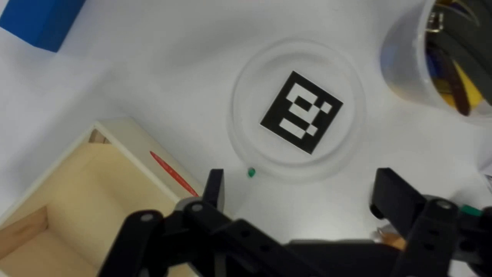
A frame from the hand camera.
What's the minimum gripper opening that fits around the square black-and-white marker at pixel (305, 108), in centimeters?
5.6 cm
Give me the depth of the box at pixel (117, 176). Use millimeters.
256 mm
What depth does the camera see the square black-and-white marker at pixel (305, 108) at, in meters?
0.258 m
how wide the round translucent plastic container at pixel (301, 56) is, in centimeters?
12.3 cm
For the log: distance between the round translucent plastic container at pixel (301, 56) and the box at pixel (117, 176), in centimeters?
19.8 cm
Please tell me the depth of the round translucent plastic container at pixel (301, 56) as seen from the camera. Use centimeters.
25.0 cm
